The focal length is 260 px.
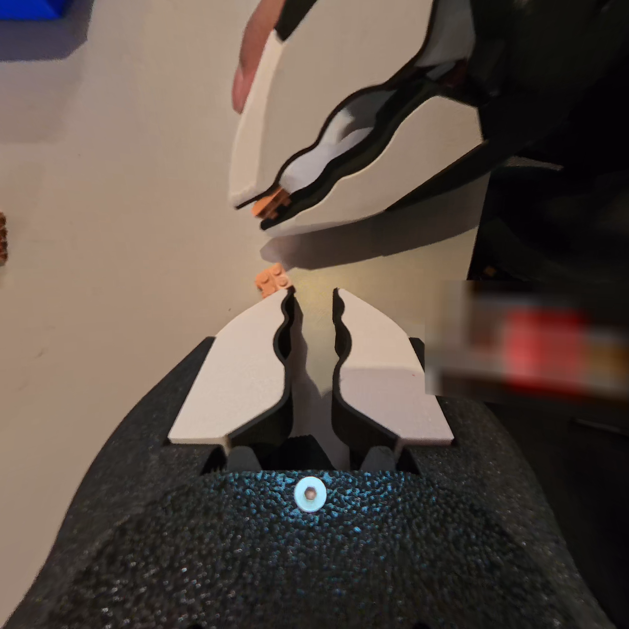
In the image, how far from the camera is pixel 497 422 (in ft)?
0.217

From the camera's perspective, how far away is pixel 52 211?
164 millimetres

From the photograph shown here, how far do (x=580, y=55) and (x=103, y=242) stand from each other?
0.224 metres

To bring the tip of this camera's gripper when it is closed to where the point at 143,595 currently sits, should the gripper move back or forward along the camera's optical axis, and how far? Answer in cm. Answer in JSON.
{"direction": "back", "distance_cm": 10.5}

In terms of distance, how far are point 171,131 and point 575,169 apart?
0.261 m

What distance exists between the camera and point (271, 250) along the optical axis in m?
0.153

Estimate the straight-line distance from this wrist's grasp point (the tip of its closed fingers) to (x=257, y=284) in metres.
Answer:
0.032

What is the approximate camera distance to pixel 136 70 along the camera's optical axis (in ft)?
0.567

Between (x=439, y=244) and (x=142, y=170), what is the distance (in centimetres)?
18.4

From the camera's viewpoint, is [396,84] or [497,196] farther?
[497,196]

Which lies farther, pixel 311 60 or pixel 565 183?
pixel 565 183

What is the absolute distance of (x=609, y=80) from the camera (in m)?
0.157

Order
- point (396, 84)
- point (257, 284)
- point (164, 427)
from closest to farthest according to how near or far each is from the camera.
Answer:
1. point (164, 427)
2. point (396, 84)
3. point (257, 284)

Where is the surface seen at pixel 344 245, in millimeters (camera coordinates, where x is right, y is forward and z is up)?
(17, 151, 39)

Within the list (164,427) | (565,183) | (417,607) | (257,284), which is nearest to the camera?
(417,607)

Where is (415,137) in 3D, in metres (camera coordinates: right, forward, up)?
(0.036, 0.093, 0.062)

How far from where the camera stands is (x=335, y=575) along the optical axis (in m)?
0.040

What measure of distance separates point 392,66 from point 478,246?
0.435 ft

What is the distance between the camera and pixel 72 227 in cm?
16.2

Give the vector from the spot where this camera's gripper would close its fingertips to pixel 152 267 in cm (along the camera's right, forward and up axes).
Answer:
(-9.5, 1.3, 1.7)

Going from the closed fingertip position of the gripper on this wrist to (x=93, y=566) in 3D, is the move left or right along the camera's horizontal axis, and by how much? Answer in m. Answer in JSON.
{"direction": "left", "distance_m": 0.033}

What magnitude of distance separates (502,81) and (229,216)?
0.438 feet

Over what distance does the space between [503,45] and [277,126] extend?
70mm

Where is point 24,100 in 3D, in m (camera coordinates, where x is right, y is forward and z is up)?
(-0.193, 0.175, 0.142)

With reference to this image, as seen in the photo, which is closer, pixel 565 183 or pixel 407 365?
pixel 407 365

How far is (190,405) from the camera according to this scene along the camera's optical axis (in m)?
0.070

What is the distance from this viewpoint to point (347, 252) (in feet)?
0.492
